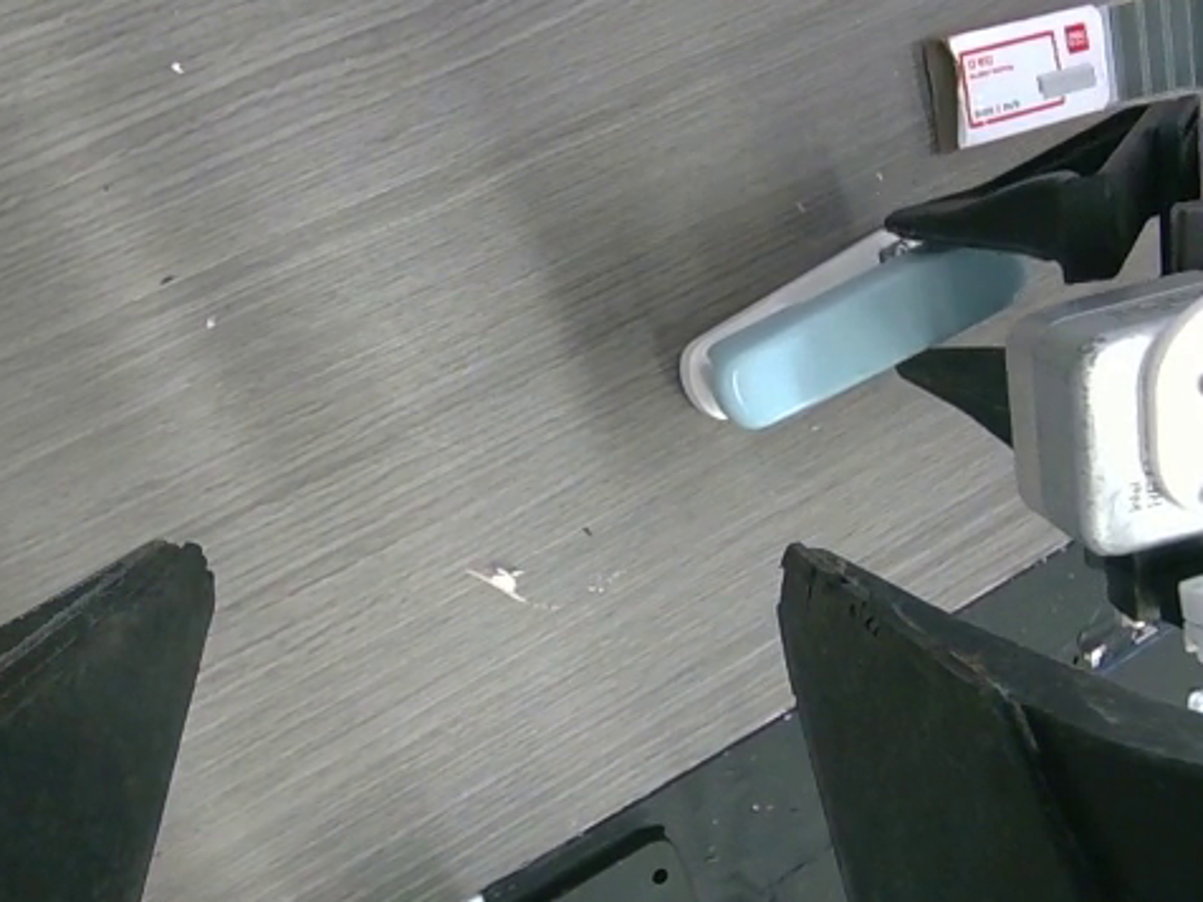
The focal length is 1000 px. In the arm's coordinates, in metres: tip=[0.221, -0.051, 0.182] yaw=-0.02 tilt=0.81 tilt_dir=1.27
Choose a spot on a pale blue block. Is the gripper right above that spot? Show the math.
Pale blue block: at (807, 352)
Going straight down, the gripper lands at: (340, 439)
Gap right in the image ≈ 0.138 m
Gap up in the image ≈ 0.028 m
Image right, in the arm's axes = (cos(yaw), sin(yaw)) = (cos(-0.02), sin(-0.02)) = (1.000, -0.020)
Image up, in the arm's axes = (-sin(yaw), cos(yaw)) = (0.020, 1.000)
Move = gap right × image right + gap up × image up = 0.138 × (1.000, -0.020) + 0.028 × (0.020, 1.000) = (0.139, 0.025) m
Goal = tip + move = (0.221, -0.051) + (0.139, 0.025) = (0.360, -0.026) m
Distance to move = √(0.139² + 0.025²) = 0.141 m
Lined up (within 0.02 m)? 0.141 ≥ 0.02, so no
